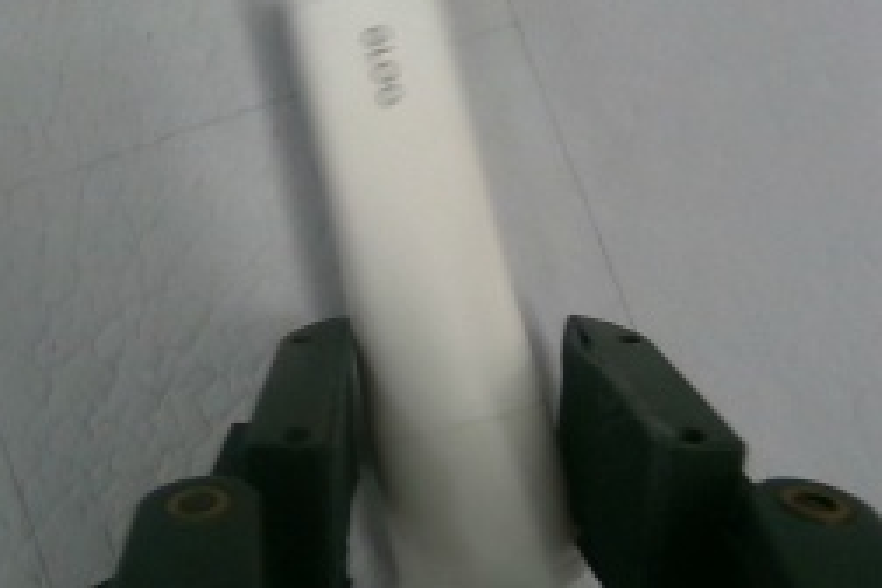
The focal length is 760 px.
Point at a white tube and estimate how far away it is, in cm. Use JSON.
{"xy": [460, 421], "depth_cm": 8.5}
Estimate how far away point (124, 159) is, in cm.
11.1
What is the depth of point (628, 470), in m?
0.074
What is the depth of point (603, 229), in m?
0.118
